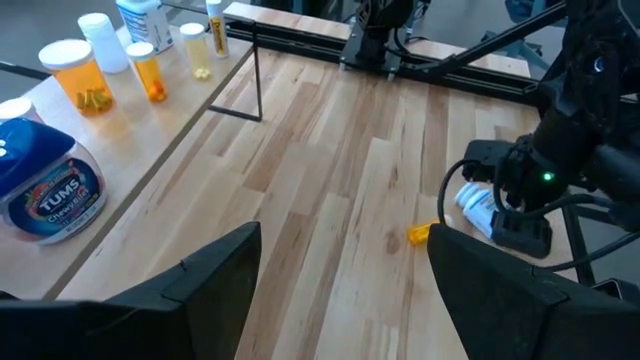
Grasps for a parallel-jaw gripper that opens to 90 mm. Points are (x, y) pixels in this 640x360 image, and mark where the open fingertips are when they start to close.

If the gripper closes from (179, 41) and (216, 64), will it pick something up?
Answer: Yes

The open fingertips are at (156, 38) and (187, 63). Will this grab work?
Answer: No

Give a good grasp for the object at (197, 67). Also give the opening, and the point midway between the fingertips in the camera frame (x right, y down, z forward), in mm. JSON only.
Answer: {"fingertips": [[177, 54], [217, 49]], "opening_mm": 48, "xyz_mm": [-153, -161, 397]}

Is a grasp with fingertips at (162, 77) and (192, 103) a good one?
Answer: No

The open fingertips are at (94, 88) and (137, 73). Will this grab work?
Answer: No

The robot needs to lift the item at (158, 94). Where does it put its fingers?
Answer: [[126, 72], [172, 76]]

